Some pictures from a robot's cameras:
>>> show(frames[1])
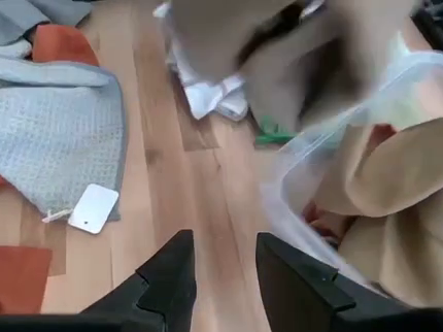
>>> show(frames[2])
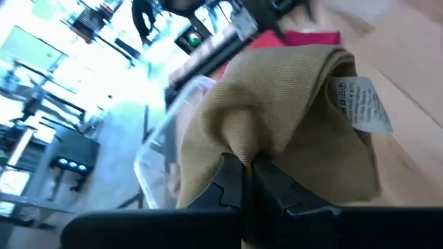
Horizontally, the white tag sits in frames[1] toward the left.
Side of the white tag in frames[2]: right.
